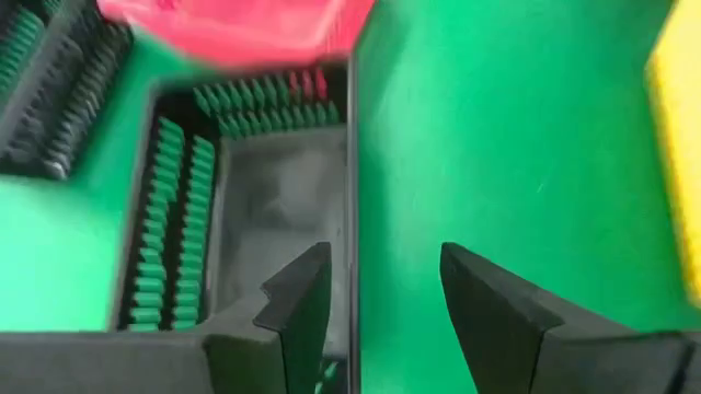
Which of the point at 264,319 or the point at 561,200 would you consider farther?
the point at 561,200

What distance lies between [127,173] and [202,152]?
0.235ft

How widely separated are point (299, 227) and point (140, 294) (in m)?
0.09

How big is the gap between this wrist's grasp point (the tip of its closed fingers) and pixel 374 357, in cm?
9.1

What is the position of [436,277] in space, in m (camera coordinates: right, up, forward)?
(0.043, -0.040, 0.183)

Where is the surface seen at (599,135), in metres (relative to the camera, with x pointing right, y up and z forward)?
(0.129, 0.034, 0.184)

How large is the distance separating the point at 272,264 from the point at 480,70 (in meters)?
0.17

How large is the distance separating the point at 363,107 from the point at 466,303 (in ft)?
0.52

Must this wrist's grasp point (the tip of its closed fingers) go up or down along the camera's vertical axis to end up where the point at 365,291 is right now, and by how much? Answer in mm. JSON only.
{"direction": "down", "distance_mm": 29}

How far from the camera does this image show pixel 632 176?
0.18 meters

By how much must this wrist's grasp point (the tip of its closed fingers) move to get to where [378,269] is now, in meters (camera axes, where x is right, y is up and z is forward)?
(0.003, -0.018, 0.081)

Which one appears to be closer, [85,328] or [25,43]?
[85,328]

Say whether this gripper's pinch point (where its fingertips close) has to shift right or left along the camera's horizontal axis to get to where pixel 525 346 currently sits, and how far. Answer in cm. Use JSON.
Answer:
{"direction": "right", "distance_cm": 2.0}

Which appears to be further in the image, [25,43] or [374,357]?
[25,43]

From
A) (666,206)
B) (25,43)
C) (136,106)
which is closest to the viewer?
(666,206)

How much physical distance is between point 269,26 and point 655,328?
0.928ft

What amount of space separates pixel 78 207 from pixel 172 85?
0.13m

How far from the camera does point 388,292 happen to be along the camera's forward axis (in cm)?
18.6

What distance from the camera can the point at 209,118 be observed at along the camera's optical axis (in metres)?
0.21

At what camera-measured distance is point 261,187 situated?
219 millimetres

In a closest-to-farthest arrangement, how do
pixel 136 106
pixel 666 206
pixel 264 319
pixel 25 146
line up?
pixel 264 319
pixel 666 206
pixel 25 146
pixel 136 106

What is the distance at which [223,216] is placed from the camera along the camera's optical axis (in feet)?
0.72

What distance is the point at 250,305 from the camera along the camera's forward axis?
0.07 metres

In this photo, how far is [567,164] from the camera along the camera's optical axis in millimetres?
184

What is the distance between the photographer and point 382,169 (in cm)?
20.6

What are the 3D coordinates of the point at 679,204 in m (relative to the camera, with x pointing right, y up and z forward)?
(0.149, -0.002, 0.160)

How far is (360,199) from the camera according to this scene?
20.3cm
